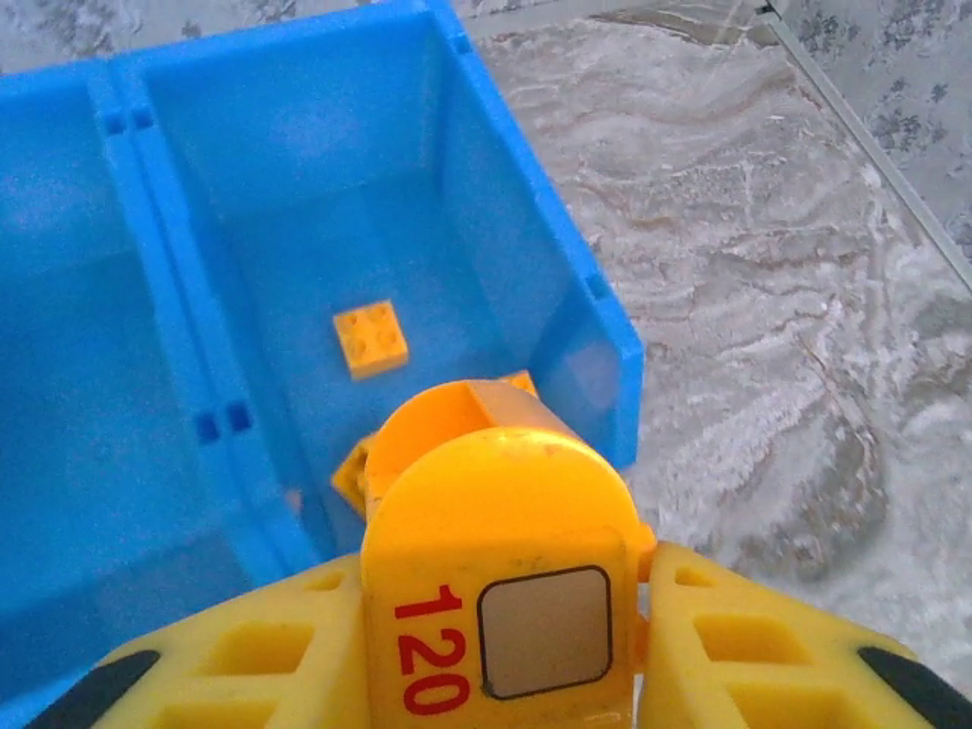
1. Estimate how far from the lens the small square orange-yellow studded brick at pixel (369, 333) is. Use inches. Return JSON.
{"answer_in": 12.5}
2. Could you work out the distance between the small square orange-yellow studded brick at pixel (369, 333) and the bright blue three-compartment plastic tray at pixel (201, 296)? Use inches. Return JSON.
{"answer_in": 4.3}
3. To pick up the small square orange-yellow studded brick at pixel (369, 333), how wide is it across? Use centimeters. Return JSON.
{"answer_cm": 3.2}
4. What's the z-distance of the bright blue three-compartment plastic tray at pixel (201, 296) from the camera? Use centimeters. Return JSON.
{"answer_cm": 21.5}
